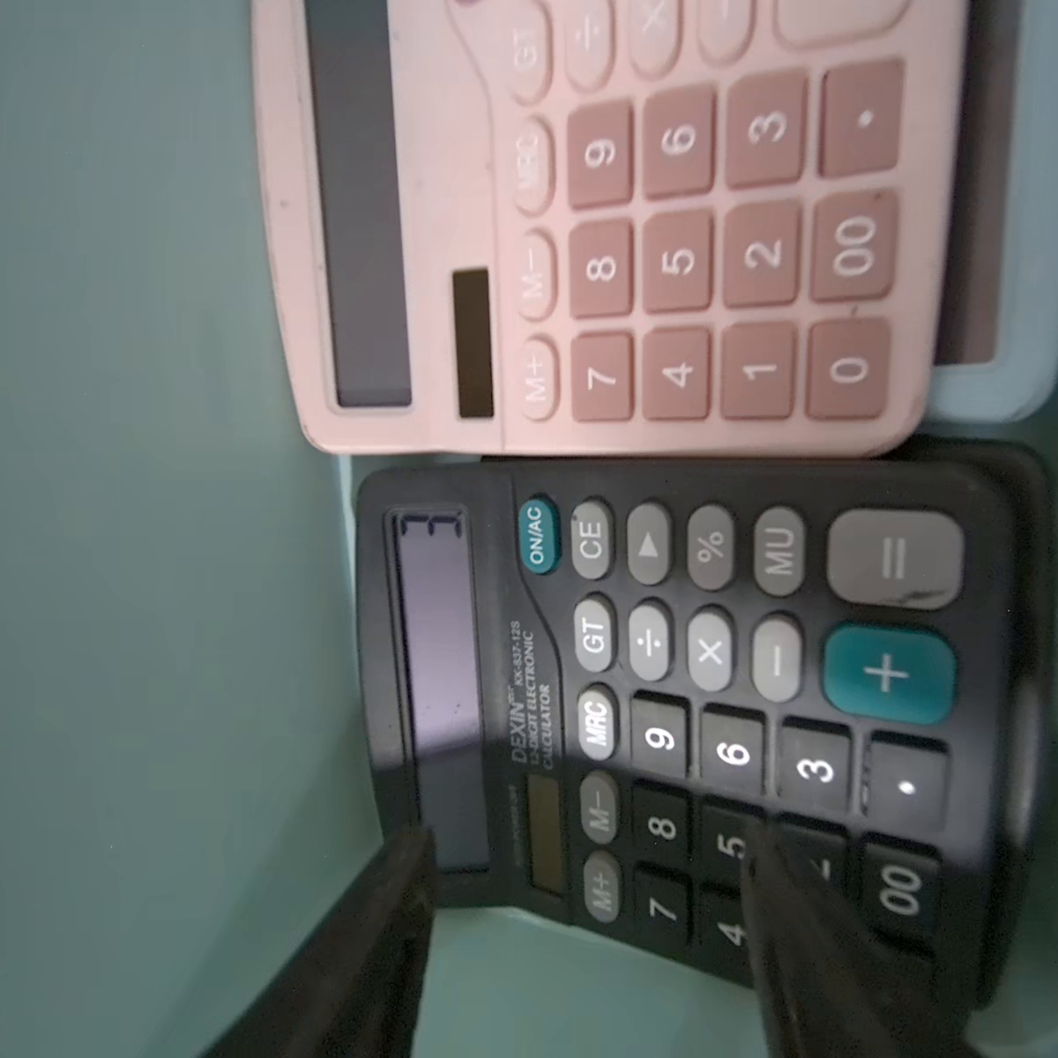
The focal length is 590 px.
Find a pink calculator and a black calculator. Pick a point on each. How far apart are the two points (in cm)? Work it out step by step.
Pink calculator: at (607, 211), depth ≈ 11.9 cm
Black calculator: at (666, 651), depth ≈ 13.3 cm
Gap across the image ≈ 8.7 cm
Depth gap = 13.3 - 11.9 = 1.4 cm
Total distance = √(gap across the image² + depth gap²) = √(8.7² + 1.4²) = 8.8 cm
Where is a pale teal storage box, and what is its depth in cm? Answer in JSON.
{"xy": [78, 795], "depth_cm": 10.9}
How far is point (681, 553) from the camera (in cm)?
13.0
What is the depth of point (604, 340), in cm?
12.4
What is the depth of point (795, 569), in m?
0.119
